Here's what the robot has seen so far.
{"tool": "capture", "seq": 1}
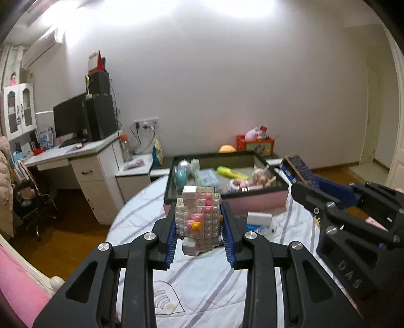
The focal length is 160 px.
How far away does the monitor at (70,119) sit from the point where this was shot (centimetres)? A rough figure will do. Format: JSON {"result_cm": 108}
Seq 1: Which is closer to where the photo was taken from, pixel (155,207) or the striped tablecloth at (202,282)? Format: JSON {"result": "striped tablecloth at (202,282)"}
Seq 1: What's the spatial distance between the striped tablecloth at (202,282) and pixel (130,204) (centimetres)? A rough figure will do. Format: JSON {"result_cm": 27}
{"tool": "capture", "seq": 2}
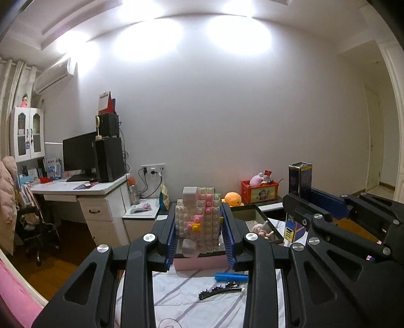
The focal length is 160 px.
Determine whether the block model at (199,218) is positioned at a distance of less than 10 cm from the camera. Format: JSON {"result": true}
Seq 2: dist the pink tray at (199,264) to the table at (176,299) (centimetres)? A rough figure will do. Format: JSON {"result_cm": 11}
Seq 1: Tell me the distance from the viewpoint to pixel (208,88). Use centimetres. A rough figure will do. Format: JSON {"result_cm": 127}
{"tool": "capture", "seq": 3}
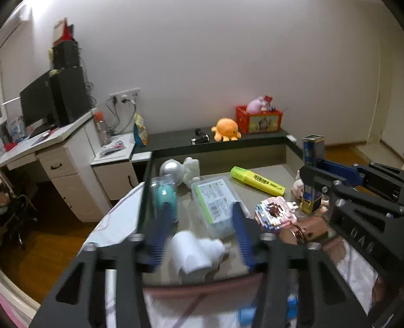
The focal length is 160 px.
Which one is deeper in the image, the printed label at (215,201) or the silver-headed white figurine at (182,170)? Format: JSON {"result": "silver-headed white figurine"}
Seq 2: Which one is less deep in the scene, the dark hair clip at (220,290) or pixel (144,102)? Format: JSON {"result": "dark hair clip at (220,290)"}
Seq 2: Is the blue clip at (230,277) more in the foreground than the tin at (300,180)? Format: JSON {"result": false}
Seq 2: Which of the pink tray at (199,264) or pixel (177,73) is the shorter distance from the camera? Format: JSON {"result": "pink tray at (199,264)"}
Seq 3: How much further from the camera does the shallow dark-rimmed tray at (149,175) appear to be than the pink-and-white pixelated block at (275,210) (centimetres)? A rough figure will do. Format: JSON {"result_cm": 4}
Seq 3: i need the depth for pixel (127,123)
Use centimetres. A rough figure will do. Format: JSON {"result_cm": 114}
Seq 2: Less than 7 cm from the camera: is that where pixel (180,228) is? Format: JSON {"result": false}
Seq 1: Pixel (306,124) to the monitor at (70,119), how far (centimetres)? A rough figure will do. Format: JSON {"result_cm": 253}
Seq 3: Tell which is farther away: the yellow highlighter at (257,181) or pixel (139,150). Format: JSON {"result": "pixel (139,150)"}
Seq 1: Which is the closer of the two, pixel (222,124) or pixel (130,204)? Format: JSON {"result": "pixel (130,204)"}
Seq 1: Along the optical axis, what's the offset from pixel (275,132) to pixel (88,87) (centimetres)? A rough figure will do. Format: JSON {"result_cm": -59}
